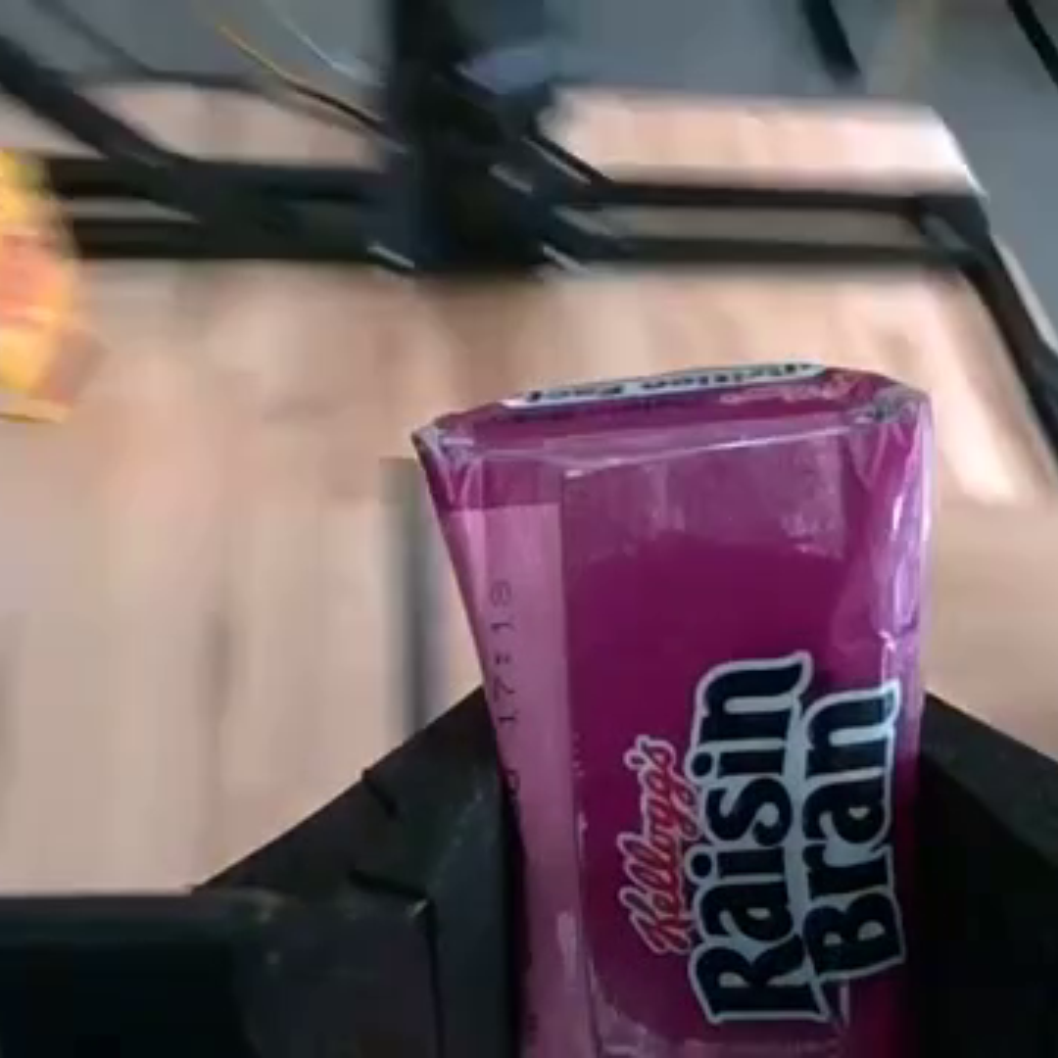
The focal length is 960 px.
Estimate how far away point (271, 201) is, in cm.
59.6
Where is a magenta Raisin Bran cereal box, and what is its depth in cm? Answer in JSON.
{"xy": [686, 512], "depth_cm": 7.2}
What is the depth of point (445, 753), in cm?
7.8
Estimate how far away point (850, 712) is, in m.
0.074
